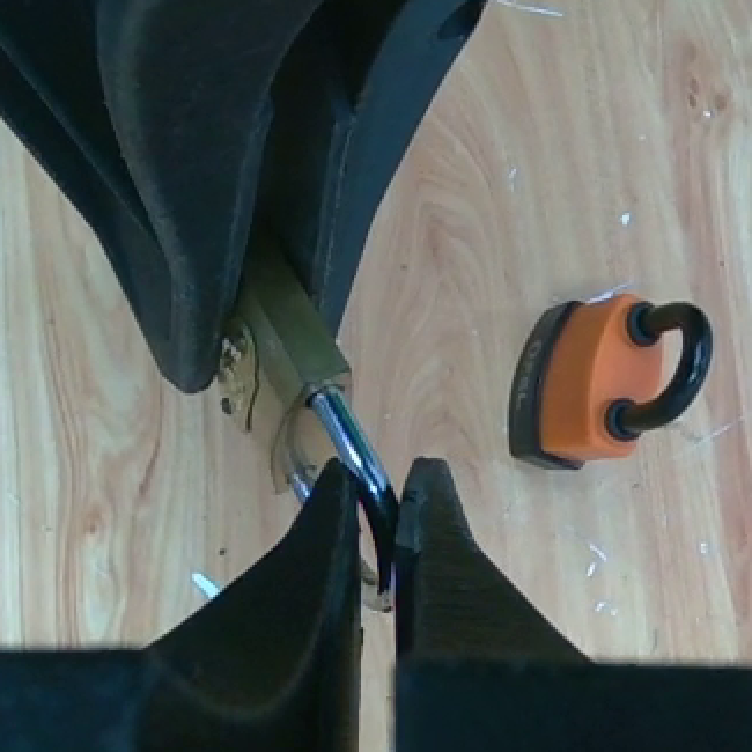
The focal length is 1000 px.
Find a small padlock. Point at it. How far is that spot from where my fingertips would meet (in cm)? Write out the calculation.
Where the fingertips would meet: at (392, 483), depth ≈ 14.9 cm
Small padlock: at (595, 394), depth ≈ 25.0 cm
Forward = object depth - fingertip depth = 25.0 - 14.9 = 10.1 cm
Right of the fingertips ≈ 4.7 cm
Down from the fingertips ≈ -0.9 cm
Straight-line distance = √(forward² + right² + down²) = √(10.1² + 4.7² + (-0.9)²) = 11.2 cm
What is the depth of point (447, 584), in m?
0.09
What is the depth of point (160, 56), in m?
0.08
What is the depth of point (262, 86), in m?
0.10
